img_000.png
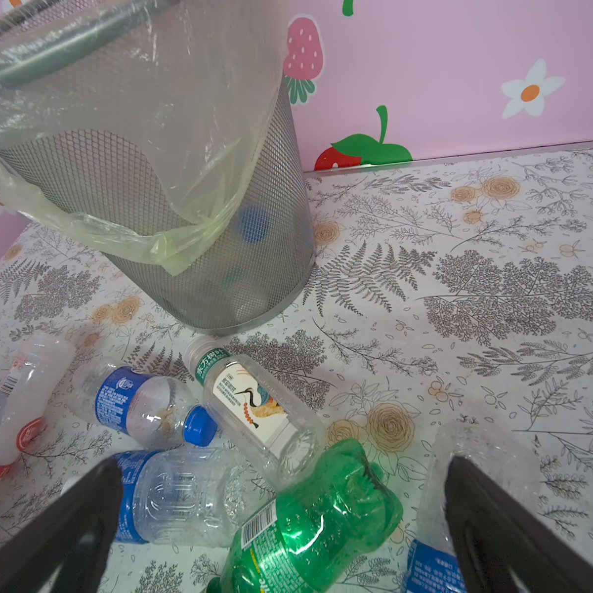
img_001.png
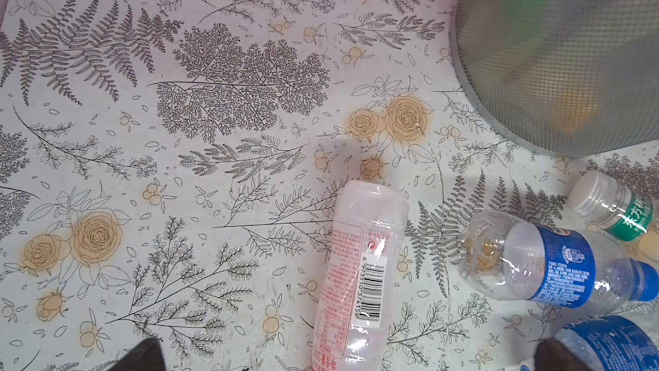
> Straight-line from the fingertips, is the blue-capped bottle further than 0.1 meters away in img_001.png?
Yes
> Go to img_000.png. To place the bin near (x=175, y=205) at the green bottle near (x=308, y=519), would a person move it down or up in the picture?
down
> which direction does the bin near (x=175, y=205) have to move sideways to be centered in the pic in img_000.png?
right
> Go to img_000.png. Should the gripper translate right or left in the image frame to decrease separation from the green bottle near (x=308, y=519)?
right
